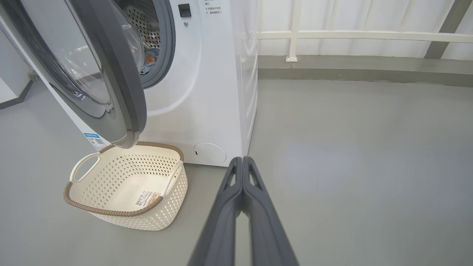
Say the depth of the round cover. -> 56 cm
What width must the gripper clear to close on the round cover? -> 10 cm
Can you measure the white railing to the basket? -> 132 cm
